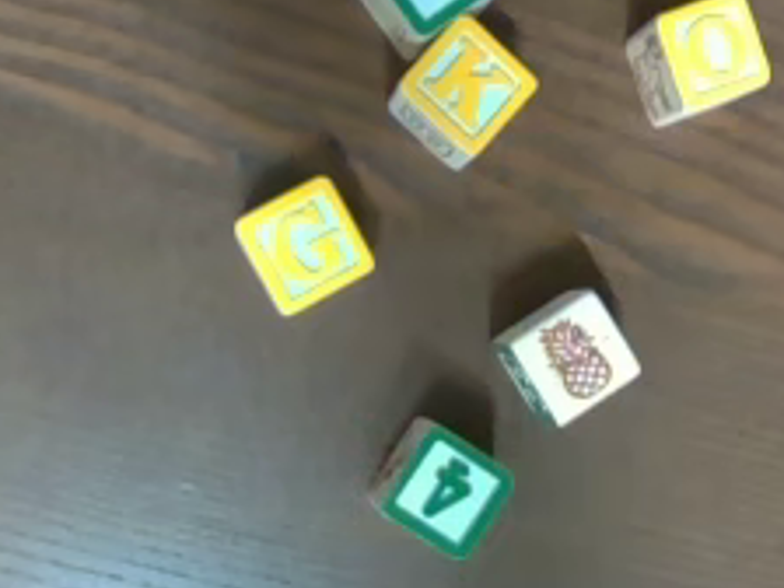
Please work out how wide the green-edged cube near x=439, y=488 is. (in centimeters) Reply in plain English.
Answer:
Just about 3.4 centimetres.
